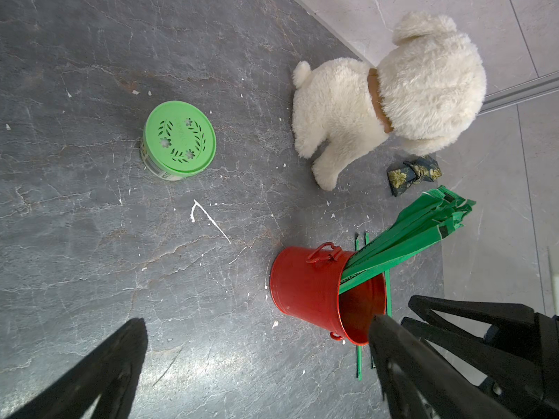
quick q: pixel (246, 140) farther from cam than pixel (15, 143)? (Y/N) Y
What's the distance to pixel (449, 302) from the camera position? approximately 23.4 centimeters
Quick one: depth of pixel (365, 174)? approximately 51.0 centimeters
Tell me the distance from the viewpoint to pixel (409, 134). approximately 31.9 centimeters
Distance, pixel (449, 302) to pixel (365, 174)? approximately 31.5 centimeters
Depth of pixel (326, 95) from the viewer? approximately 32.5 centimeters
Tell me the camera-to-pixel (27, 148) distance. approximately 17.8 centimeters
